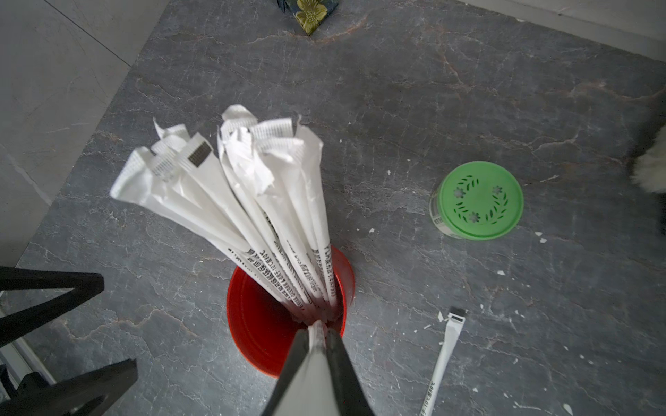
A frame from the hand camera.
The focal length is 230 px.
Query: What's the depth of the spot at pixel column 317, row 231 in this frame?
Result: 0.123m
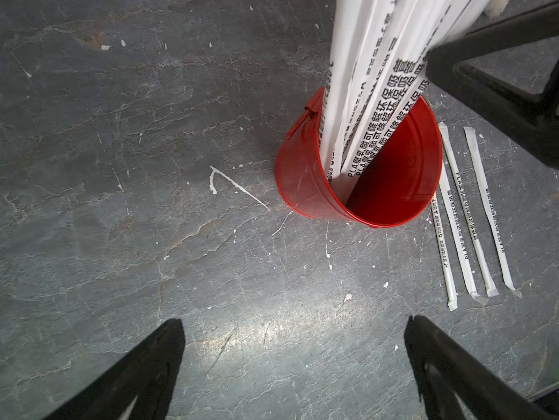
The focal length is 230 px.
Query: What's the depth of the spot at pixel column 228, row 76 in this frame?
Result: 0.232m
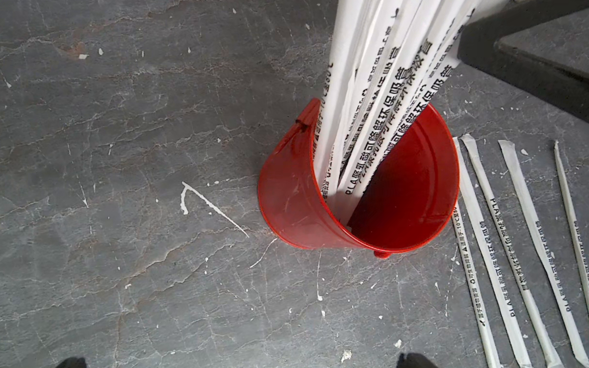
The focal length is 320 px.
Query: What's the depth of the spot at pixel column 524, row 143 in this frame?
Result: 0.402m
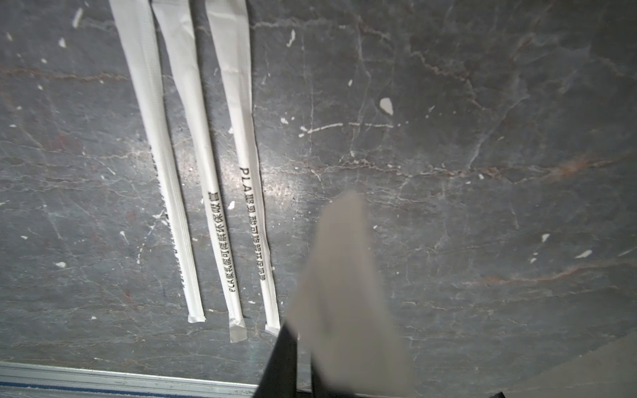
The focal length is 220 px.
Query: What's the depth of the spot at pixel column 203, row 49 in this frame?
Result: 0.094m
